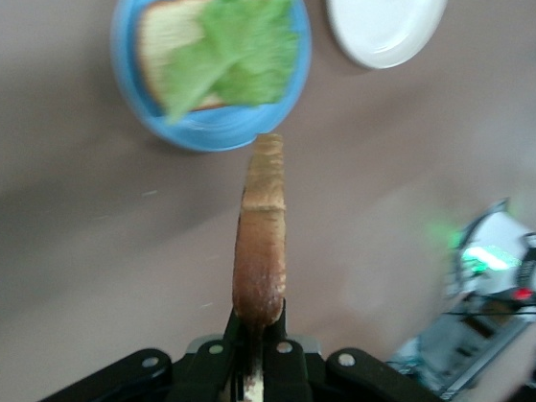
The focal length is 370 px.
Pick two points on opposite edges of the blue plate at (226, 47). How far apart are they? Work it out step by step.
Real span: about 21.1 cm
Endpoints: (111, 47), (310, 47)
Apparent span = 310 - 111 = 199 px
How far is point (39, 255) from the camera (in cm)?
37.1
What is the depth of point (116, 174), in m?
0.381
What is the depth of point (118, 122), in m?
0.365
